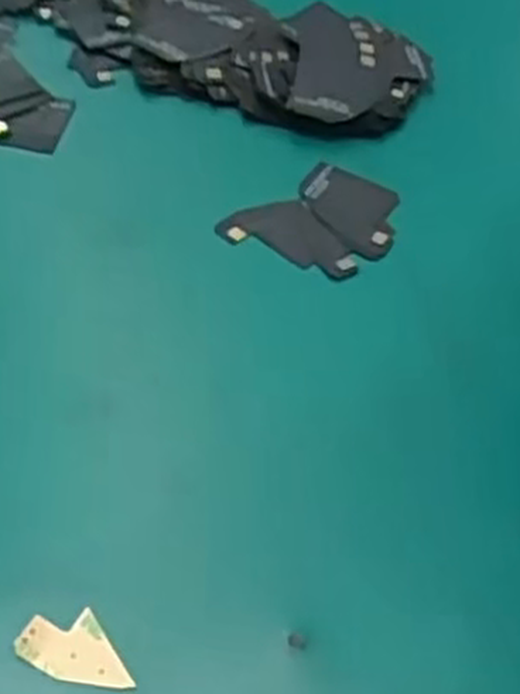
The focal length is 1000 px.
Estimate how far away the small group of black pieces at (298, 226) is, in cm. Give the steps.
Edge pixels: (215, 232), (398, 197)
Real size ≈ 5.9 cm
Size in the image = √((398 - 215)² + (232 - 197)²) = 186 px
Depth = focal length · real size / size in the image = 1000 · 5.9 / 186 = 31.7 cm
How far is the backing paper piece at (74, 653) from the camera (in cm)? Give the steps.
Edge pixels: (13, 649), (127, 668)
Real size ≈ 2.5 cm
Size in the image = √((127 - 13)² + (668 - 649)²) = 116 px
Depth = focal length · real size / size in the image = 1000 · 2.5 / 116 = 21.6 cm
